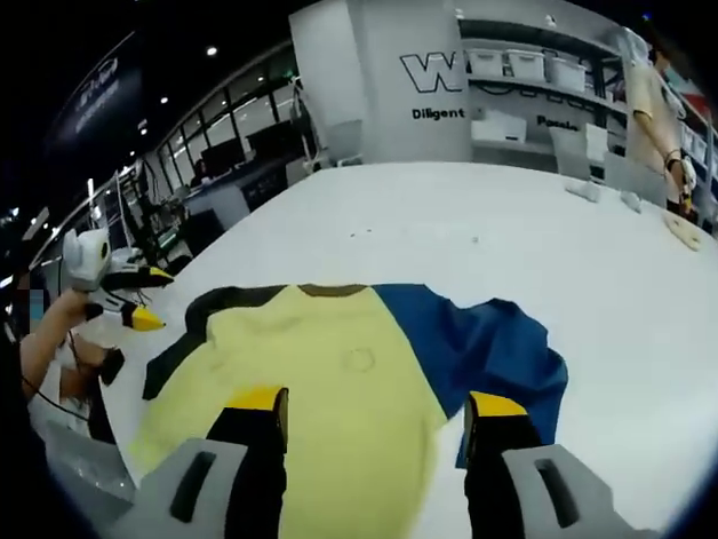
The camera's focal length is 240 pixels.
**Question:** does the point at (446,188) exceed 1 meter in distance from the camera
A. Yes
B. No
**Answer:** B.

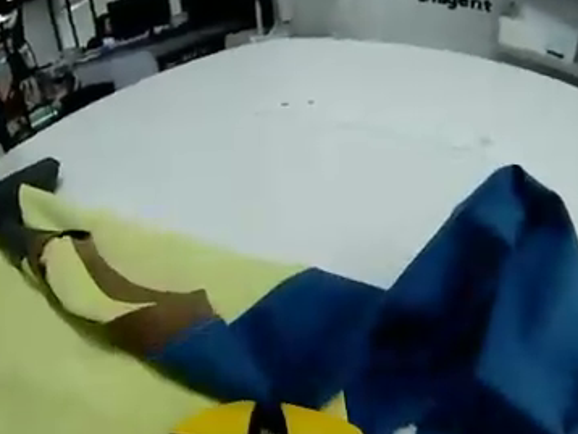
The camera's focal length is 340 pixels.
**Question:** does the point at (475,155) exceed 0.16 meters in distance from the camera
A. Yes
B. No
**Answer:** A.

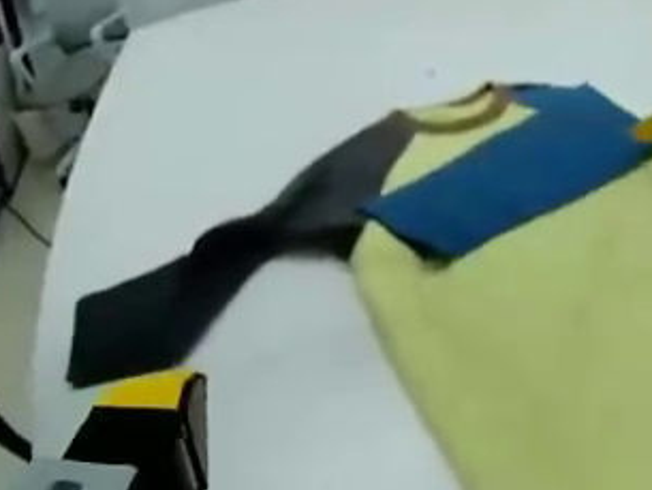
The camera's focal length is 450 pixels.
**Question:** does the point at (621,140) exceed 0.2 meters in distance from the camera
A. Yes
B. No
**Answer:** A.

